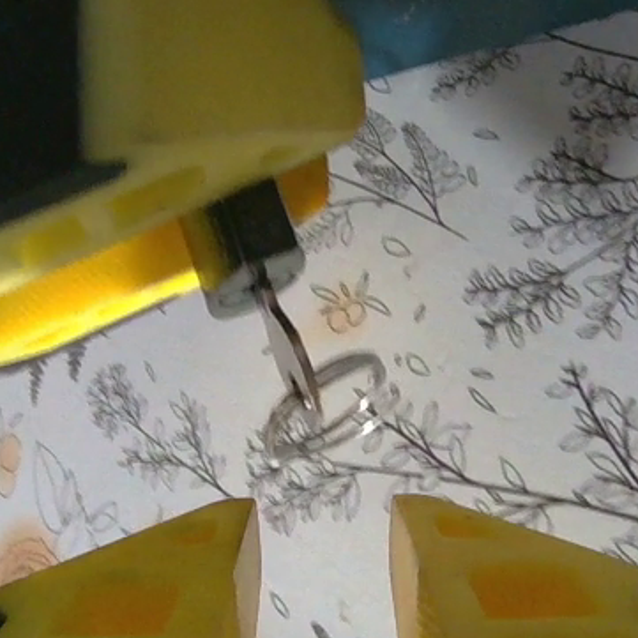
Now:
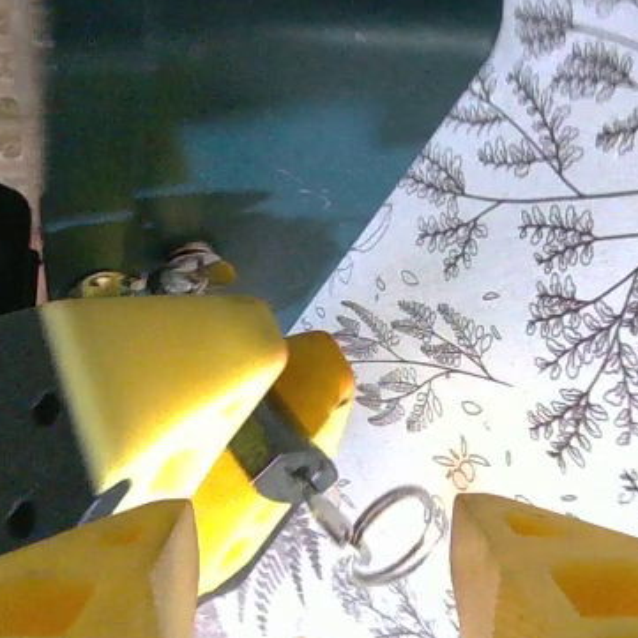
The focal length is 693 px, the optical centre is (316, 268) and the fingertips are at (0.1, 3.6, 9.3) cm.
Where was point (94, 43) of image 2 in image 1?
out of view
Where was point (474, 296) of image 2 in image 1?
[461, 128]
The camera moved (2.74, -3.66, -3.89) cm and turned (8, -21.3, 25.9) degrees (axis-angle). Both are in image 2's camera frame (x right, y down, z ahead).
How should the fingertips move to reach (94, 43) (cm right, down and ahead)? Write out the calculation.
Same point in image 1: out of view, so can't triangulate
Depth by eye ~ 8.7 cm
Right of the camera = (x - centre x) * depth / focal length = (94 - 316) * 8.7 / 693 = -2.8 cm
Down from the camera = (y - centre y) * depth / focal length = (43 - 268) * 8.7 / 693 = -2.8 cm
Offset = (right, down, depth) - fingertips = (-2.8, -2.8, 8.7) - (0.1, 3.6, 9.3) = (-2.9, -6.4, -0.6) cm
Would the fingertips close on that exact spot? no
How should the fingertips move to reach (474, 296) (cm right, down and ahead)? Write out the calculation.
Same point in image 1: (461, 128)
Lens distortion: small
Corrected for the turn = (461, 128) rotated by (-8, 21.3, -25.9) degrees = (681, 95)
Disparity in x = 681 - 474 = 207 px
Pixels from centre = 681 - 316 = 365 px
Depth = (focal length * move right - pixels from centre * move ahead) / disparity = (693 * 2.74 - 365 * (-3.89)) / 207 = (1898.82 - (-1419.85)) / 207 = 3318.67 / 207 = 16.0 cm
Right of the camera = (x - centre x) * depth / focal length = (474 - 316) * 16.0 / 693 = 3.6 cm
Down from the camera = (y - centre y) * depth / focal length = (296 - 268) * 16.0 / 693 = 0.6 cm
Offset = (right, down, depth) - fingertips = (3.6, 0.6, 16.0) - (0.1, 3.6, 9.3) = (3.5, -3.0, 6.7) cm
Would the fingertips close on that exact spot? no
